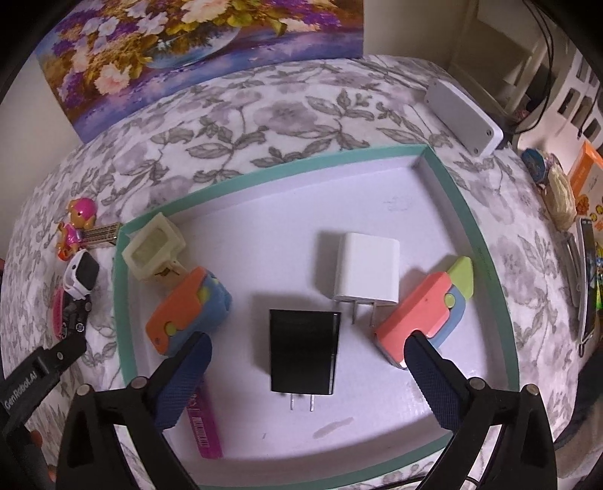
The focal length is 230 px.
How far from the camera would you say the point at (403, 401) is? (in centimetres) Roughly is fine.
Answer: Close to 14 centimetres.
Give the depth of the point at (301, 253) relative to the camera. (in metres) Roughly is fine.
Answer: 0.17 metres.
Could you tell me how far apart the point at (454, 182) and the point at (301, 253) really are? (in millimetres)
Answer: roughly 141 millimetres
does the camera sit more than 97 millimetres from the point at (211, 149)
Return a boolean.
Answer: True
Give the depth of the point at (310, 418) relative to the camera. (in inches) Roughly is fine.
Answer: The point at (310, 418) sits about 5 inches away.
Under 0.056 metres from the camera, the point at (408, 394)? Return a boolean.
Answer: False
